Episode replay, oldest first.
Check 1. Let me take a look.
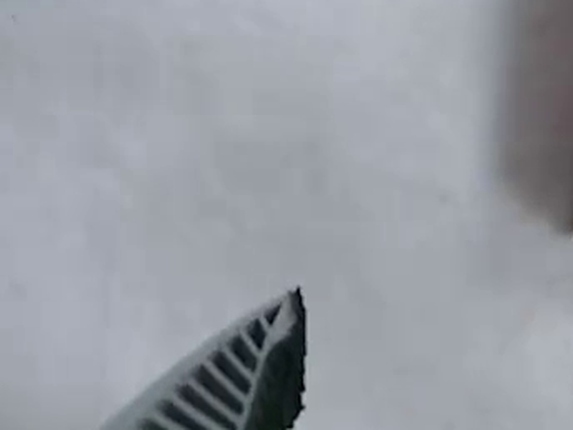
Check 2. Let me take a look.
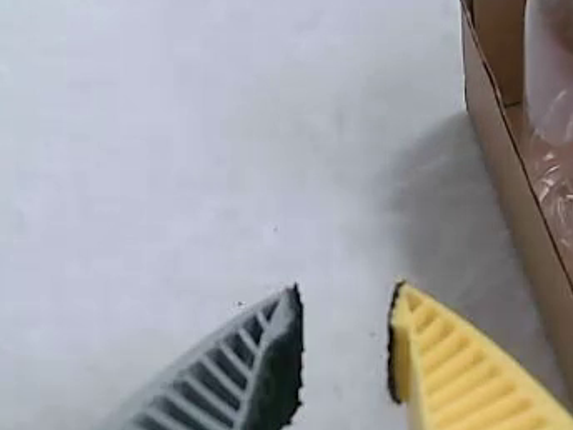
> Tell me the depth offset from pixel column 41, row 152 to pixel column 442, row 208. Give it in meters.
Looks like -0.048 m.
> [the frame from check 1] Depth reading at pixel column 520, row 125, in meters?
Approximately 0.271 m.
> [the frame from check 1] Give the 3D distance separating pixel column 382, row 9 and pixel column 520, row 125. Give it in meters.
Around 0.067 m, point to point.
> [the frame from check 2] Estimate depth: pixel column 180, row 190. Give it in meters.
Looks like 0.254 m.
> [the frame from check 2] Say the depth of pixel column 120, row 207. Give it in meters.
About 0.255 m.
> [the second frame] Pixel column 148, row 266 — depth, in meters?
About 0.239 m.
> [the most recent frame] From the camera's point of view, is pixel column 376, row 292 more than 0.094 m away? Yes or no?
yes
